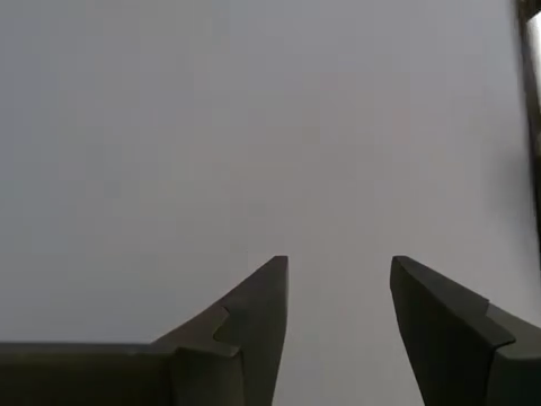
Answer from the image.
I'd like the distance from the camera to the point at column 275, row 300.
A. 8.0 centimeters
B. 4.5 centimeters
A
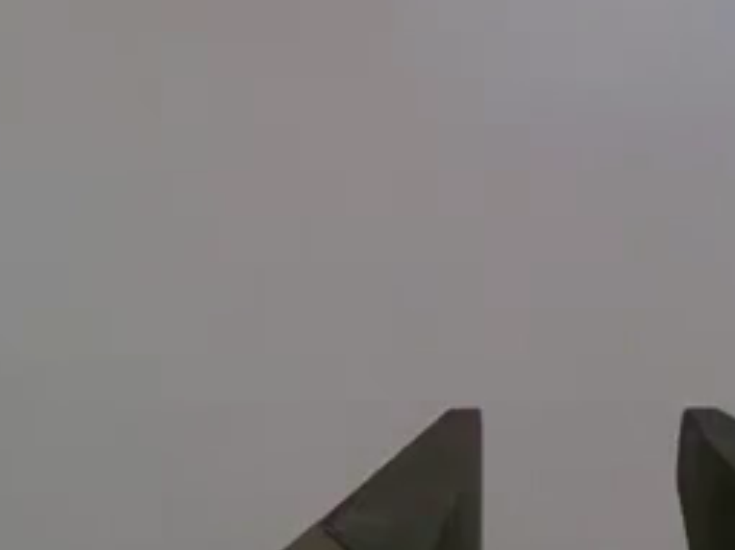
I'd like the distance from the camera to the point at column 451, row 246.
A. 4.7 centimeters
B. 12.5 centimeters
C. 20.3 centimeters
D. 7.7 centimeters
C
